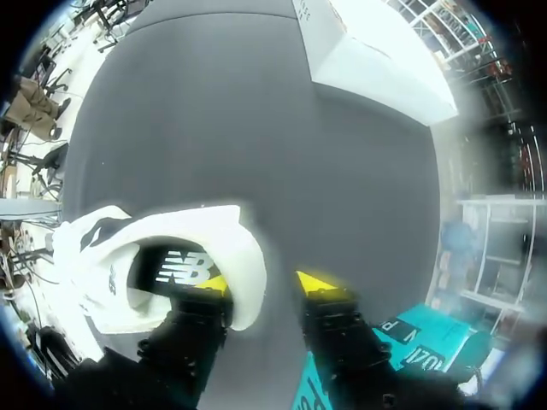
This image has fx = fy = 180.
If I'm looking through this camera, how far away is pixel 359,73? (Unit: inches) 6.6 in
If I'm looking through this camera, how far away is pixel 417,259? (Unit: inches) 9.3 in
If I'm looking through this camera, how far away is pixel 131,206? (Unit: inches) 6.7 in
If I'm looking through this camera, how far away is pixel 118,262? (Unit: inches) 3.5 in
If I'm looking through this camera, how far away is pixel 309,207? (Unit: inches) 7.9 in
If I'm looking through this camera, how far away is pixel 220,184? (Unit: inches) 7.3 in
